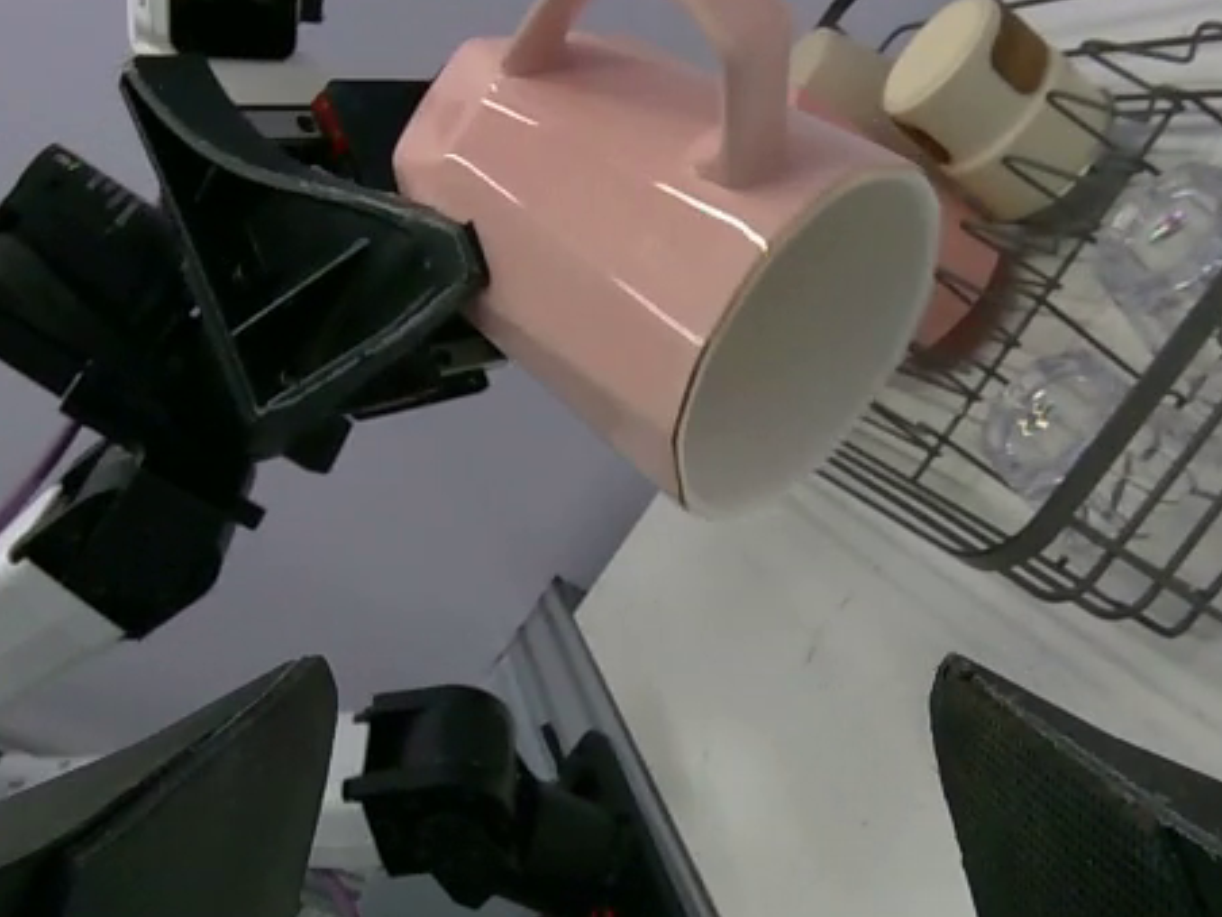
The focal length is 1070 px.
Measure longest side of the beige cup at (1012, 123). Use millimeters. 101 mm
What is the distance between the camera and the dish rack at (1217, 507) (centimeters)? 34.9 cm
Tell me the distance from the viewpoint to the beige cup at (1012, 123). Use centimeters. 47.4 cm
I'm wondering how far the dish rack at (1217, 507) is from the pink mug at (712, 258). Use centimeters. 24.0 cm
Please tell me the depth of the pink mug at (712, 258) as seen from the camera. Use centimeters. 19.4 cm
